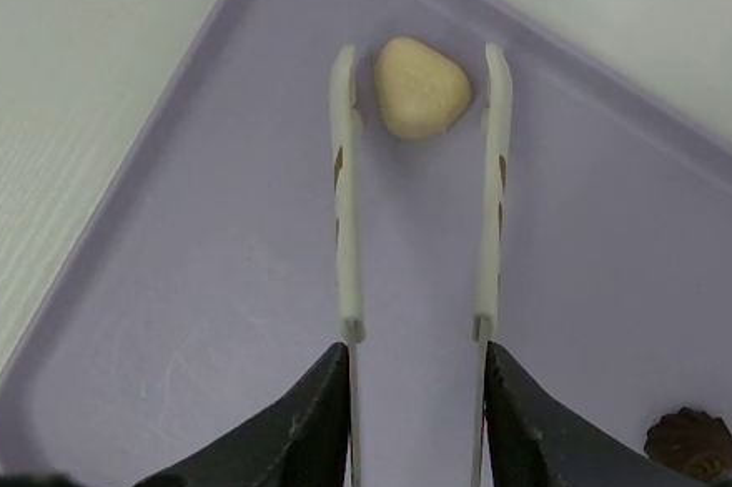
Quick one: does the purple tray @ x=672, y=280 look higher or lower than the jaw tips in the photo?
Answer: The purple tray @ x=672, y=280 is higher in the photo.
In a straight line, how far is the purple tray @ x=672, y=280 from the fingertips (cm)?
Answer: Close to 11.2 cm.
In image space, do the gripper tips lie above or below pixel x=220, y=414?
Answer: The gripper tips appear above pixel x=220, y=414 in the image.
